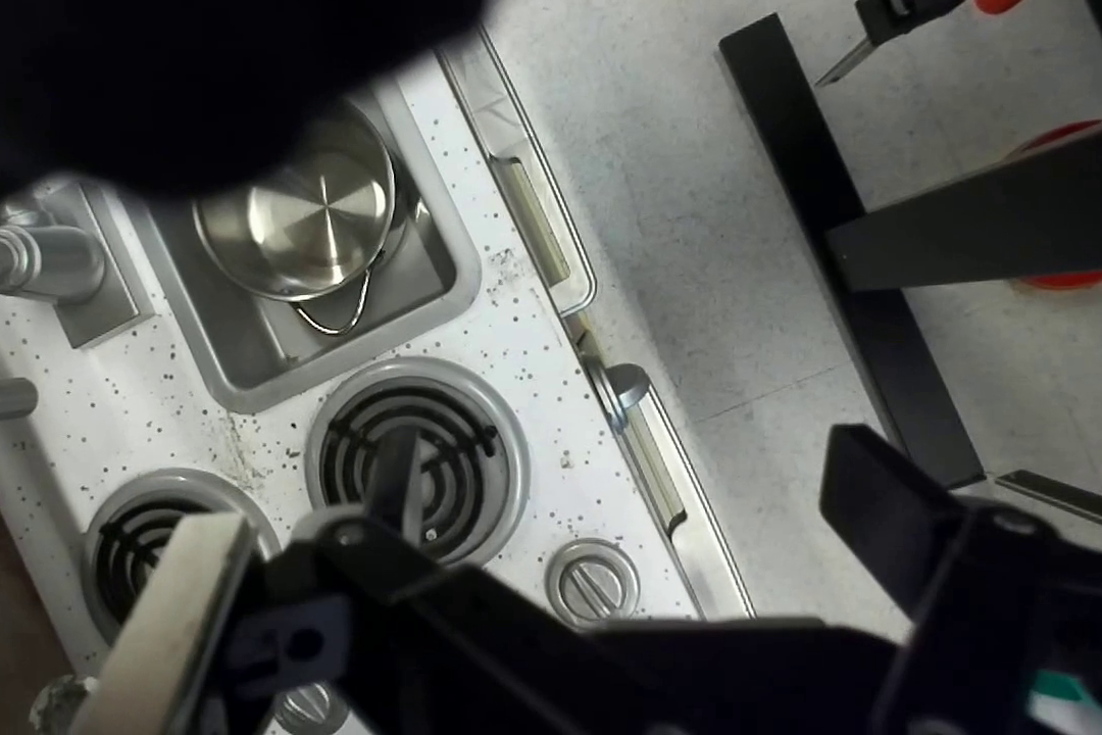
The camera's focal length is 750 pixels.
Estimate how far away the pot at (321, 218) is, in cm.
47.3
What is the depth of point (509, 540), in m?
0.437
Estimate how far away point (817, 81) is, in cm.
93.3
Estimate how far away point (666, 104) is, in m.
0.980
